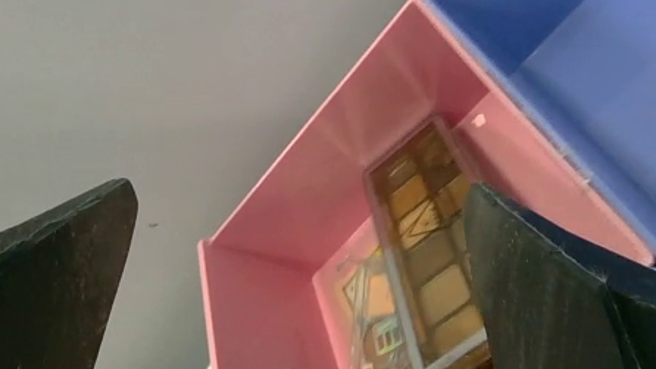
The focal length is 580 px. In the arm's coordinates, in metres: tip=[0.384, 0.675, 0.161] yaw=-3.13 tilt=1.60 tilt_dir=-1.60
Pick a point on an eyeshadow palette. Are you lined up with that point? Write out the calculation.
Eyeshadow palette: pixel (418, 187)
Where the gripper would land if lowered straight down: (562, 327)
Error right in the picture ≈ -0.034 m
Error up in the picture ≈ 0.068 m
Picture right, in the arm's axes = (cos(yaw), sin(yaw)) = (cos(-3.13), sin(-3.13)) = (-1.000, -0.012)
Picture up, in the arm's axes = (-sin(yaw), cos(yaw)) = (0.012, -1.000)
Move = error right × picture right + error up × picture up = -0.034 × (-1.000, -0.012) + 0.068 × (0.012, -1.000) = (0.035, -0.068) m
Goal = tip + move = (0.384, 0.675) + (0.035, -0.068) = (0.419, 0.607) m
Distance to move = √(0.035² + (-0.068)²) = 0.076 m
Lined up (within 0.02 m)? 0.076 ≥ 0.02, so no
